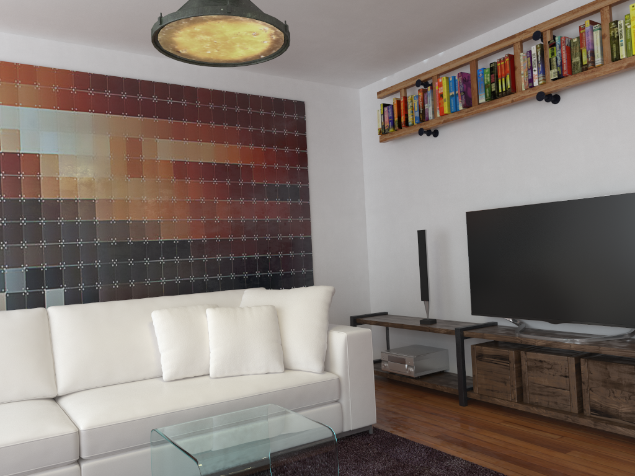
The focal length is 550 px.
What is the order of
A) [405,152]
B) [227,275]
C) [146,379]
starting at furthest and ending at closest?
1. [405,152]
2. [227,275]
3. [146,379]

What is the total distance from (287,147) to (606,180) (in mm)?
2380

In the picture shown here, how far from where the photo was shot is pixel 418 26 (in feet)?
11.9

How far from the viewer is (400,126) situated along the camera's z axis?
4321mm

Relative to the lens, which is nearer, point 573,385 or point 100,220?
point 573,385

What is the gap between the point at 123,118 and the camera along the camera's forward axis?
12.4ft

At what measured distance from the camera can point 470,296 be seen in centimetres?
373

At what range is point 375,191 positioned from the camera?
4827 millimetres

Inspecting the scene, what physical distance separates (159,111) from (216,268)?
47.3 inches

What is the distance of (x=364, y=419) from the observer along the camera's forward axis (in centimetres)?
302

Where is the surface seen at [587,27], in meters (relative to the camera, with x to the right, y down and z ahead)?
(1.48, -1.16, 3.02)

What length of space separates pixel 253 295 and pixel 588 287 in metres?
1.91

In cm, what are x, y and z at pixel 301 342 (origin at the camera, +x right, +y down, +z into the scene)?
(-9, 57, 298)

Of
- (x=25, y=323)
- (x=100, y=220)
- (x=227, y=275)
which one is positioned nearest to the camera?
(x=25, y=323)

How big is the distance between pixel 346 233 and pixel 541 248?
6.19 ft

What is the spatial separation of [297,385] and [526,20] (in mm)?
2691

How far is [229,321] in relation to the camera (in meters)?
2.97

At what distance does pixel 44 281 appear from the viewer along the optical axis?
11.4 feet

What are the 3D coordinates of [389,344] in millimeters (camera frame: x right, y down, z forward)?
(615, 914, 4725)

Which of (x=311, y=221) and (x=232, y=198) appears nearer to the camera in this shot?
(x=232, y=198)

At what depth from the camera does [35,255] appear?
344cm

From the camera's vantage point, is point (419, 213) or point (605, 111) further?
point (419, 213)

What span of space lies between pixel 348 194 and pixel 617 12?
7.99 feet
